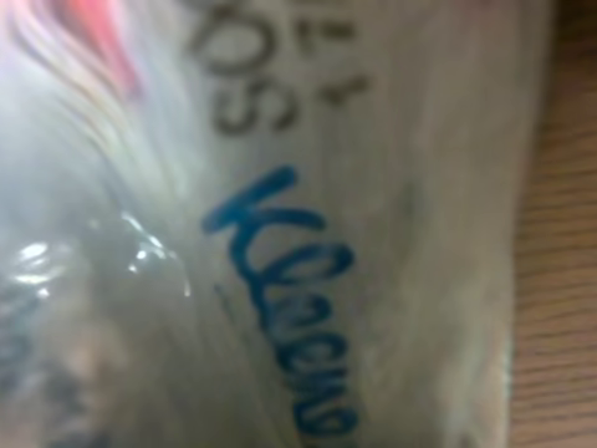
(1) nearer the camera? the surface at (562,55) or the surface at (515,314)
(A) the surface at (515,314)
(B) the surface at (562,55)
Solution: (B) the surface at (562,55)
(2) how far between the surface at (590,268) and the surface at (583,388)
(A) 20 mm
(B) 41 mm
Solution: (B) 41 mm
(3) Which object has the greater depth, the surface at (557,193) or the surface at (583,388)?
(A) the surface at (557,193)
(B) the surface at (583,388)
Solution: (B) the surface at (583,388)
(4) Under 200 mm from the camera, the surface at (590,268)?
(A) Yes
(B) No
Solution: (A) Yes
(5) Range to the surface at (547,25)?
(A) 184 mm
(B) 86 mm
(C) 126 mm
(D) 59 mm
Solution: (B) 86 mm
